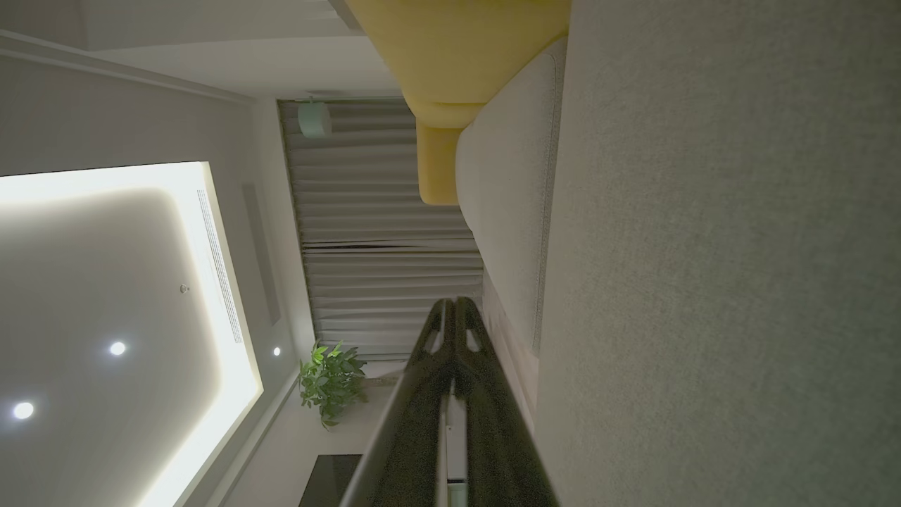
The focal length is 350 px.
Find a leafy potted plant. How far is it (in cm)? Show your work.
Position in the image: (331, 381)
Opposite edges: (331, 347), (331, 427)
Size in pixels = 427 - 347 = 80 px
Actual size: about 76.4 cm
Distance = focal length * actual size / size in pixels = 350 * 76.4 / 80 = 334.3 cm
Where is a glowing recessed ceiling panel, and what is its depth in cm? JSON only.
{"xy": [106, 282], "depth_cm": 187.9}
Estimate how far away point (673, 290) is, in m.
0.181
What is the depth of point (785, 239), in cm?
12.4
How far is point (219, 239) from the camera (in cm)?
274.0
